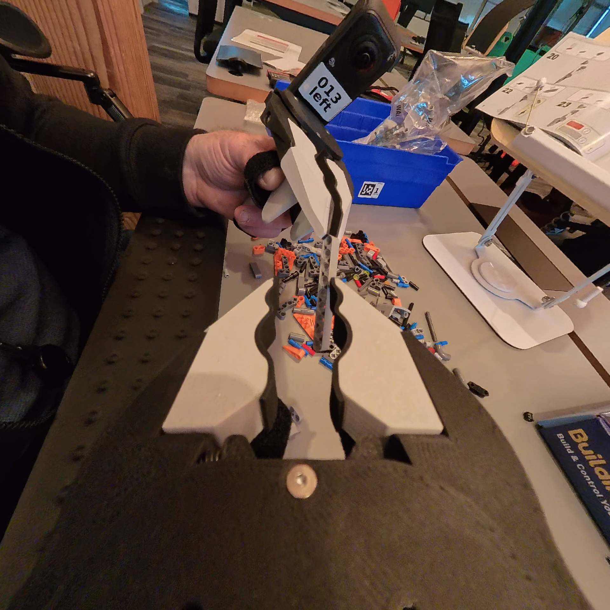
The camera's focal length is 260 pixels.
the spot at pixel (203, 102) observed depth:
57 centimeters
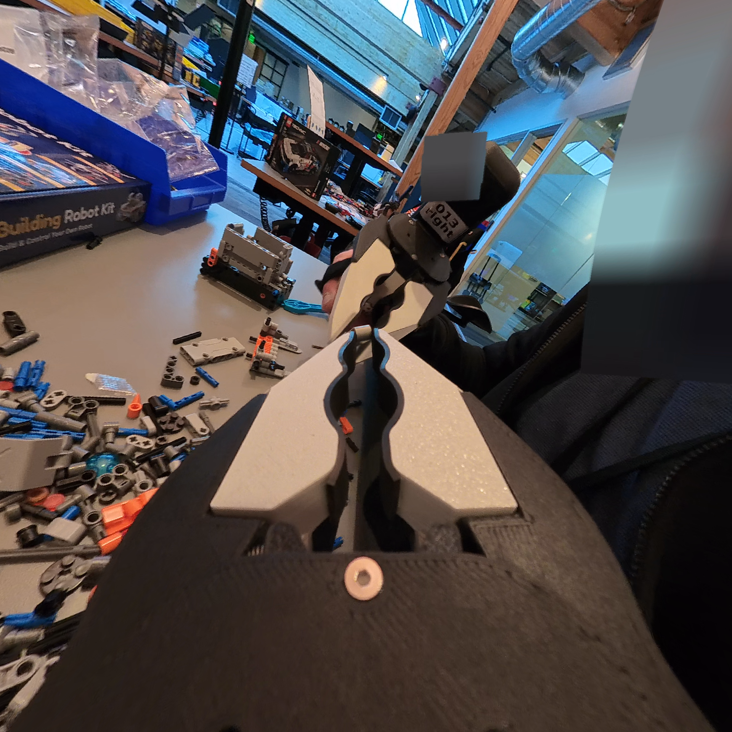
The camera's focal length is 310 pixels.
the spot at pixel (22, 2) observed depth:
139 centimeters
